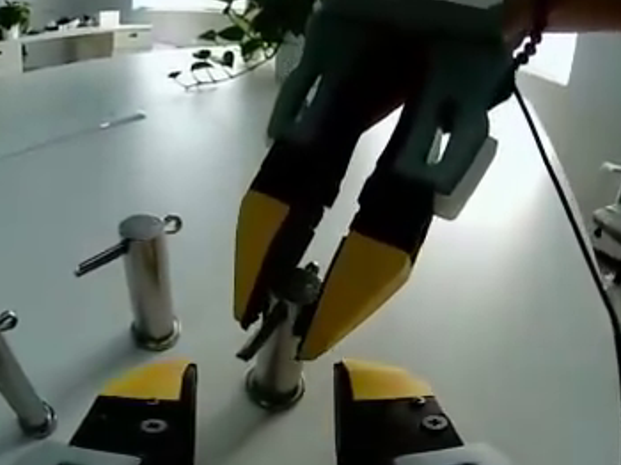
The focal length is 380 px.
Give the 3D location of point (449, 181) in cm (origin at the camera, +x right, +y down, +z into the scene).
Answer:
(4.5, -1.5, 11.5)

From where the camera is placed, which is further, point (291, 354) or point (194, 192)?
point (194, 192)

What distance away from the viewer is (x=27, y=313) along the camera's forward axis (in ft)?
0.521

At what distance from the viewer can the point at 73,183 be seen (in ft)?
0.919

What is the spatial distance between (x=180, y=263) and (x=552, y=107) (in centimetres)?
236.3

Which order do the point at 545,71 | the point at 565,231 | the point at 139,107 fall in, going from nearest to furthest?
the point at 565,231 → the point at 139,107 → the point at 545,71

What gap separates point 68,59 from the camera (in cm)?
296.9

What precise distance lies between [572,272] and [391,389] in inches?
11.50

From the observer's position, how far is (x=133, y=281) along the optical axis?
0.145 metres

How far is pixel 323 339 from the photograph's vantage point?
0.386 ft

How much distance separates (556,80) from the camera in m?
1.790

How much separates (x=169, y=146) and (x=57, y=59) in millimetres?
4177

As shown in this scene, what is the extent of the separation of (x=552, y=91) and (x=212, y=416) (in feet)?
7.921

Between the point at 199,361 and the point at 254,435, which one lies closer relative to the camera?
the point at 254,435

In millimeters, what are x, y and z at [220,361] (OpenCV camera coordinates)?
(-41, 62, 169)

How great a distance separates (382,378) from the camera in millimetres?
103

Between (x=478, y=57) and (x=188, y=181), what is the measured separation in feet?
0.858

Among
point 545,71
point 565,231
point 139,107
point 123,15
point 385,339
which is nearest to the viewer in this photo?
point 385,339

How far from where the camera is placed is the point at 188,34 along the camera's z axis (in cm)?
306.1

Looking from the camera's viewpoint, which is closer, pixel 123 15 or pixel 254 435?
pixel 254 435

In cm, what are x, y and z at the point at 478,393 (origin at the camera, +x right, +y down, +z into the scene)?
(9.1, 8.5, 17.3)

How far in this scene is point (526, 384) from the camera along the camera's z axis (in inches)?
7.01

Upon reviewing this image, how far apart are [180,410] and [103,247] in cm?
17.8
